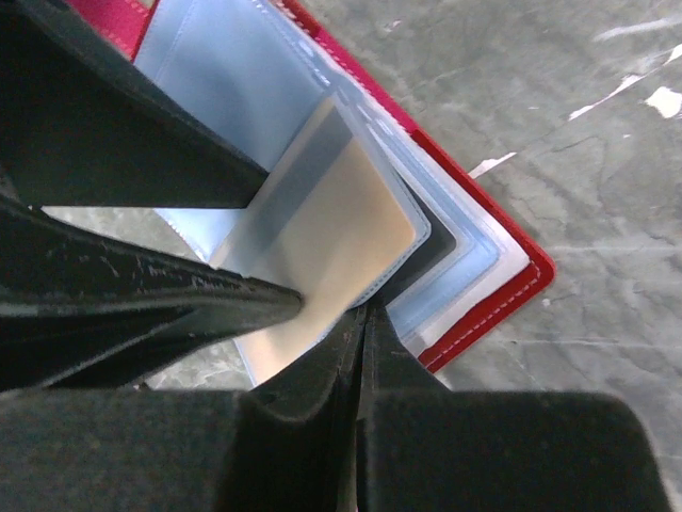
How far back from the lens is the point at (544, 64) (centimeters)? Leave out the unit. 11.4
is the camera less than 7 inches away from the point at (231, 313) yes
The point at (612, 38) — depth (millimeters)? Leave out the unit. 105
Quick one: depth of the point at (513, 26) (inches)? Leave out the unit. 4.5
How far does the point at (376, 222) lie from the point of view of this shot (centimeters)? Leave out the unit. 13.6
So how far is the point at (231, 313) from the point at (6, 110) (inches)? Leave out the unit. 2.8
